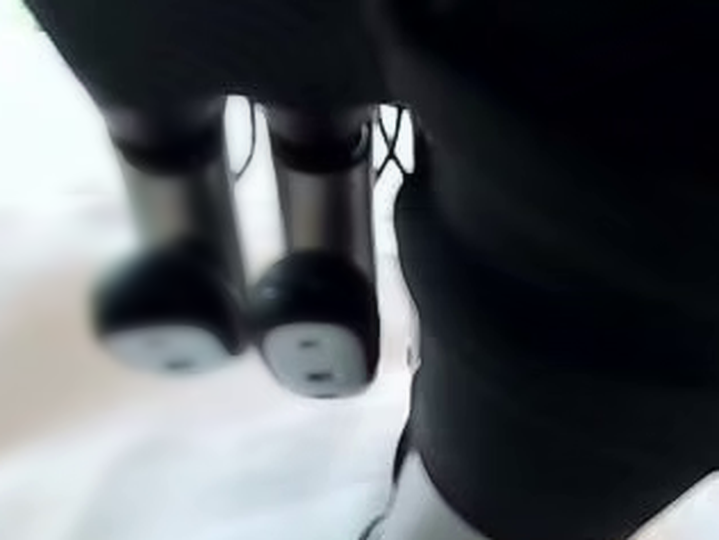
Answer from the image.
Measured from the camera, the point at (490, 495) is 6.8 centimeters away.
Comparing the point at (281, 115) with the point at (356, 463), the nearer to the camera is the point at (281, 115).
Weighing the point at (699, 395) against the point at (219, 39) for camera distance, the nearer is the point at (699, 395).
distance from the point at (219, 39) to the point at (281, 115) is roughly 3.0 centimeters
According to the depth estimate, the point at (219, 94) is 9.4 centimeters from the camera.
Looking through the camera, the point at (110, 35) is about 8.3 centimeters away.
